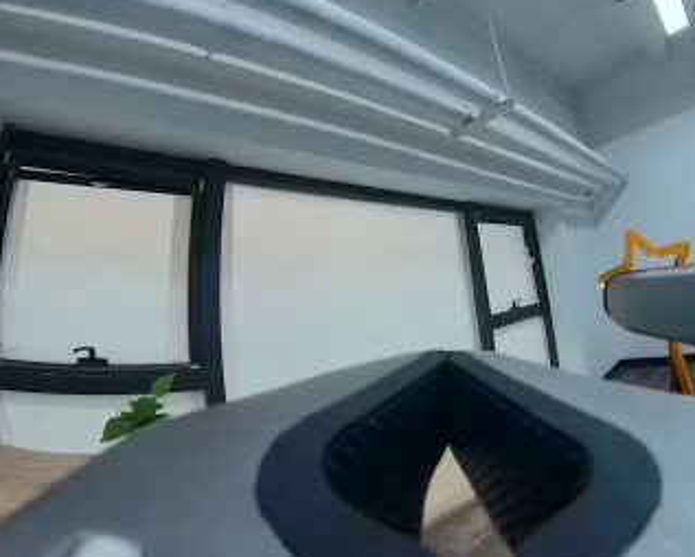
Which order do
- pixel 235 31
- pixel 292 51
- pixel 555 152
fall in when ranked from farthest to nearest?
1. pixel 555 152
2. pixel 292 51
3. pixel 235 31

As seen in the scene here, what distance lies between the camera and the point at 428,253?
2015 millimetres

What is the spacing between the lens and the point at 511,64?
6.905 feet

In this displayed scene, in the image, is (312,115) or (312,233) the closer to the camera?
(312,115)

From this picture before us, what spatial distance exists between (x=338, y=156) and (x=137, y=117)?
0.800 m

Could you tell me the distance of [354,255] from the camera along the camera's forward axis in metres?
1.763

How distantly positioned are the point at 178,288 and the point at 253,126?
70.2cm

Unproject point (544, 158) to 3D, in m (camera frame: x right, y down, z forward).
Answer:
(1.347, -0.785, 1.897)

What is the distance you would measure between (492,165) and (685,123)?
7.320 ft

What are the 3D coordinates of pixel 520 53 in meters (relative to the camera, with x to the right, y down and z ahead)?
(1.490, -1.980, 2.205)

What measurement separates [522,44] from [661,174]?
1.889 m

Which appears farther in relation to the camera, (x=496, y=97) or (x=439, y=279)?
(x=439, y=279)

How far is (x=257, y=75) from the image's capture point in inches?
44.35

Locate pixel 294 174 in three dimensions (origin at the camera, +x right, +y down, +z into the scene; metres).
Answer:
(-0.267, -0.488, 1.572)

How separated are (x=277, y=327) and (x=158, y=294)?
0.506m

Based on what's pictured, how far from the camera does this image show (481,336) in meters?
2.101

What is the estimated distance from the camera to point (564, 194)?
247.5cm

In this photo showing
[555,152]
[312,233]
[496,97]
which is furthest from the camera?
[555,152]

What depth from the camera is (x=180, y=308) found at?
135.2 centimetres

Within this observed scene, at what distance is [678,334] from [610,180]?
3416mm

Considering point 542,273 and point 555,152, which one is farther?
point 542,273

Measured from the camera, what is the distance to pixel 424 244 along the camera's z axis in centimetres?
200.5

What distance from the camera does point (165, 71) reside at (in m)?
1.048
